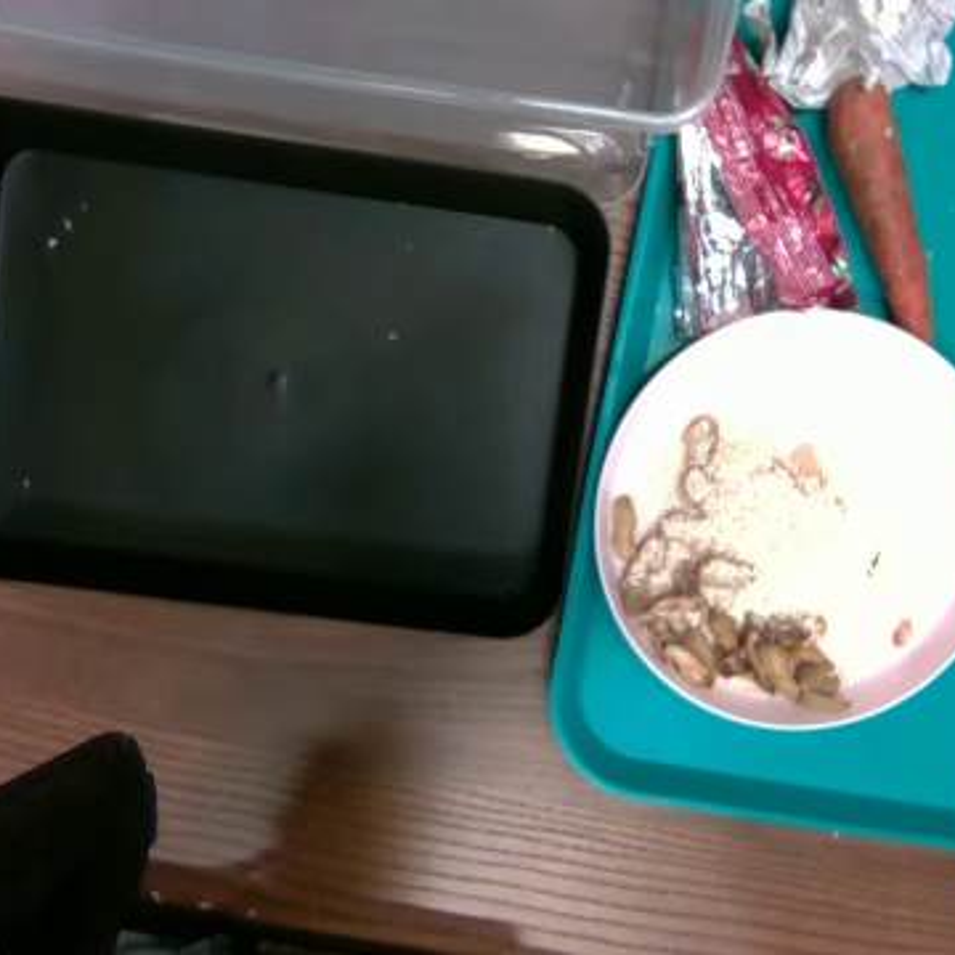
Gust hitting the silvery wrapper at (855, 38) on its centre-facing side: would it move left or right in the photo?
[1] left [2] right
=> [2] right
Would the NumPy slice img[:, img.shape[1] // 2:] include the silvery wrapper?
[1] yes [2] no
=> [1] yes
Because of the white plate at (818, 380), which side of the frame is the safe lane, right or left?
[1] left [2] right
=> [1] left
